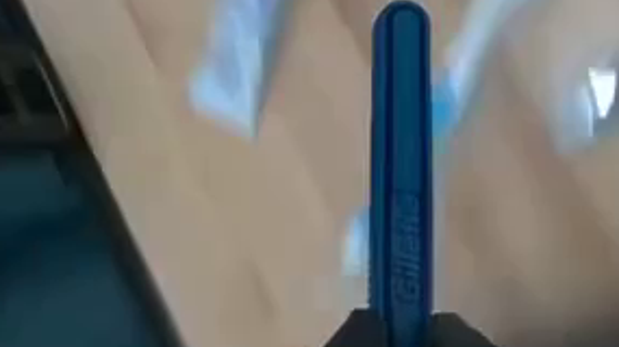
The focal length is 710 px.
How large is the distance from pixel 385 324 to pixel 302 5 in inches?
8.94

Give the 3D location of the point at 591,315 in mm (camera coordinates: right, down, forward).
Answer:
(104, 52, 253)

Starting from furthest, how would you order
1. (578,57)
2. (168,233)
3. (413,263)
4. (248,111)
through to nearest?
(168,233)
(248,111)
(578,57)
(413,263)

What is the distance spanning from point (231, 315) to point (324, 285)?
5.3 cm

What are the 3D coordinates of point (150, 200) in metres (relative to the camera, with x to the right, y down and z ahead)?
(-0.077, 0.014, 0.351)

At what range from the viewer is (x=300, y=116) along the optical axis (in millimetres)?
308

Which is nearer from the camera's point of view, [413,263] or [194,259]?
[413,263]

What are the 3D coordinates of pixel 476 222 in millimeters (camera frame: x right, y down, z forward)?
(65, 19, 272)

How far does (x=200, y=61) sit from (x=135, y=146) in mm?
57

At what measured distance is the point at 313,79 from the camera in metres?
0.30

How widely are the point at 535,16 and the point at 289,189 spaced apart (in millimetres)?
124

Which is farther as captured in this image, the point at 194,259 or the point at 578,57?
the point at 194,259

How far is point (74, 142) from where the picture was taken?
36.6 centimetres

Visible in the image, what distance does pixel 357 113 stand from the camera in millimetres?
295

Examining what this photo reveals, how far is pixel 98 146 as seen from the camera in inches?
14.38

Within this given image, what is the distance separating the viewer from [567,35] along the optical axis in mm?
253

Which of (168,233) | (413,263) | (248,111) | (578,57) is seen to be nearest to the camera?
(413,263)

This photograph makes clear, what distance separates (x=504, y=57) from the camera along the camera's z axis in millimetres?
264

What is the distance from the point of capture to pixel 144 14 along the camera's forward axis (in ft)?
1.14

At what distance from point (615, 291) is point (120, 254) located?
0.769 feet

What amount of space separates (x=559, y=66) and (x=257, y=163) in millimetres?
136

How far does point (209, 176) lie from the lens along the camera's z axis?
1.091 ft
